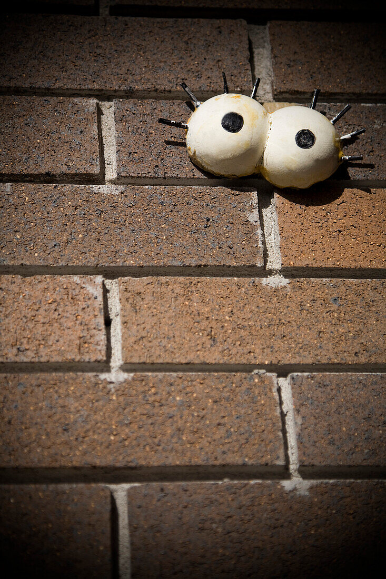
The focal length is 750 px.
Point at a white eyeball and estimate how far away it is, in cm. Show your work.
Position in the image: (228, 135)
Edges: (207, 171), (249, 97)
Apparent size = √((249 - 207)² + (171 - 97)²) = 85 px
True size ≈ 6.5 cm
Depth = focal length · true size / apparent size = 750 · 6.5 / 85 = 57.4 cm
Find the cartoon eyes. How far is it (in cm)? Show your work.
Position in the image: (263, 139)
Edges: (159, 120), (360, 156)
Apparent size = √((360 - 159)² + (156 - 120)²) = 204 px
True size ≈ 15.6 cm
Depth = focal length · true size / apparent size = 750 · 15.6 / 204 = 57.4 cm
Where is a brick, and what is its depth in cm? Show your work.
Position in the image: (251, 321)
Edges: (121, 319), (384, 321)
Apparent size = √((384 - 121)² + (321 - 319)²) = 263 px
True size ≈ 19.8 cm
Depth = focal length · true size / apparent size = 750 · 19.8 / 263 = 56.5 cm
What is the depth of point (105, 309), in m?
0.560
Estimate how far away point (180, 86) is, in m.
0.613
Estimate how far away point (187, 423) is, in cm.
54.4
